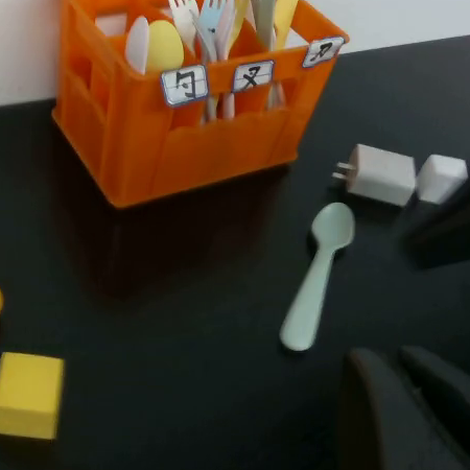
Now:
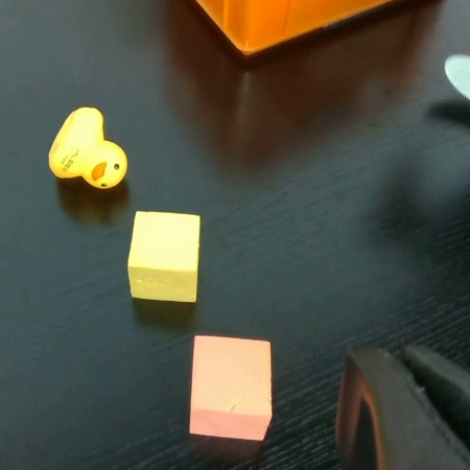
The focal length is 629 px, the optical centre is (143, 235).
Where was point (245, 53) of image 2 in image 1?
[117, 208]
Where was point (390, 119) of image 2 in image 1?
[233, 277]
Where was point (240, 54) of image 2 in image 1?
[113, 208]
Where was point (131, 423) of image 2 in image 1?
out of view
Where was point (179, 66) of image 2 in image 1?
[59, 212]
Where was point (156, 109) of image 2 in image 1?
[34, 250]
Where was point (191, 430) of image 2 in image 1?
out of view
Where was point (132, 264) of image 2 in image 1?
out of view
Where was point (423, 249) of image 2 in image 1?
[251, 396]
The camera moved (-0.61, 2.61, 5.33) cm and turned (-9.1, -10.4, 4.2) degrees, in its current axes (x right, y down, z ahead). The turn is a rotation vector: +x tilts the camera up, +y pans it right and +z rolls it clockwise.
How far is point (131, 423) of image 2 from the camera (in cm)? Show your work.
In image 1: out of view, so can't triangulate
Estimated depth ≈ 32.8 cm
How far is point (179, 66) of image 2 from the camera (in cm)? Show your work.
In image 1: (59, 212)
Lens distortion: small
Corrected for the turn = (59, 212) rotated by (9.1, 10.4, -4.2) degrees = (168, 113)
Shift in y = 113 − 66 = 47 px
Pixels from centre = 113 − 235 = -122 px
Depth = (focal length × move down − pixels from centre × move ahead) ÷ shift = (629 × 2.61 − (-122) × 5.33) ÷ 47 = (1641.69 − (-650.26)) ÷ 47 = 2291.95 ÷ 47 = 48.8 cm
